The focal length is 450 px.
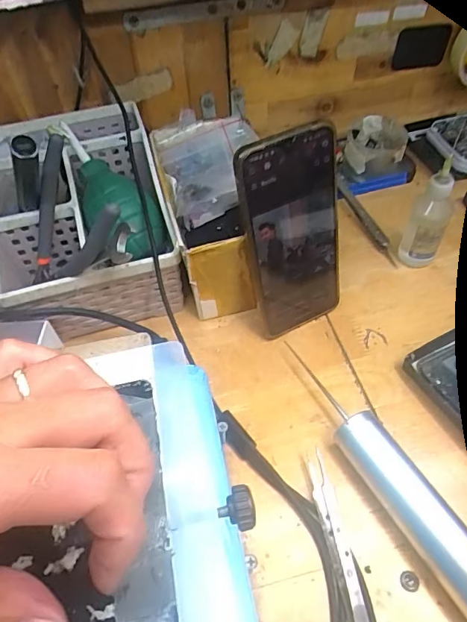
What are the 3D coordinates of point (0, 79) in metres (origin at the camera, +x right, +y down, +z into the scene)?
(-0.219, -0.217, 0.420)

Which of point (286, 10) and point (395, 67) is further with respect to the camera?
point (395, 67)

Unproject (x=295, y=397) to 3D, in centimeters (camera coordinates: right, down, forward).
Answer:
(5.0, 6.9, 35.8)

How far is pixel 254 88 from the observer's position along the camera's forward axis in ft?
1.536

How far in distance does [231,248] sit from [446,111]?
0.365 m

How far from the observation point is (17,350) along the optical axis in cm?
19.8

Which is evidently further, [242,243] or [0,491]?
[242,243]

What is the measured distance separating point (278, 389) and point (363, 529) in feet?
0.381

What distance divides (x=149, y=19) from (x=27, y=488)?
401 millimetres

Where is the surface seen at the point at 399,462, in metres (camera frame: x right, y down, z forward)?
(0.109, 0.100, 0.293)

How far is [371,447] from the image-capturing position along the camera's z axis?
301 millimetres

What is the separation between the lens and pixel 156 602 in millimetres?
162

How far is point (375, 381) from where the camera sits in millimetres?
361

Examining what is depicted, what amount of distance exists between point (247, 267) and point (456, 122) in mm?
330

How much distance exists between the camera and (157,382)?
22.1 centimetres

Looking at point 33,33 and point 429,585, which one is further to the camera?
point 33,33

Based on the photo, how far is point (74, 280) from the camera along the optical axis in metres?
0.349

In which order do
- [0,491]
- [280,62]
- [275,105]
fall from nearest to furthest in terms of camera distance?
[0,491] → [280,62] → [275,105]

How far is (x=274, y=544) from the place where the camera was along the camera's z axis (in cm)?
29.4

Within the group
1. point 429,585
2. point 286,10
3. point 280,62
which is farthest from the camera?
point 280,62

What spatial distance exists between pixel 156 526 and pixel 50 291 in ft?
0.759

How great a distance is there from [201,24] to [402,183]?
26.4 centimetres

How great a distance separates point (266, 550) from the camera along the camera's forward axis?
0.292 meters
